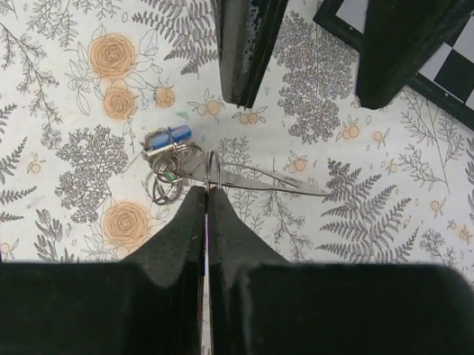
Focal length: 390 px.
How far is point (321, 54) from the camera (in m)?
0.36
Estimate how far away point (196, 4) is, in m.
0.35
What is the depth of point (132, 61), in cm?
34.1
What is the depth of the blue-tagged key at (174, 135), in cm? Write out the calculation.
Actual size ≈ 3.8 cm
Endpoints: (148, 143), (190, 131)
Apparent size = √((190 − 148)² + (143 − 131)²) = 44 px
Distance from the camera = focal length × actual size ÷ apparent size = 390 × 3.8 ÷ 44 = 33.7 cm
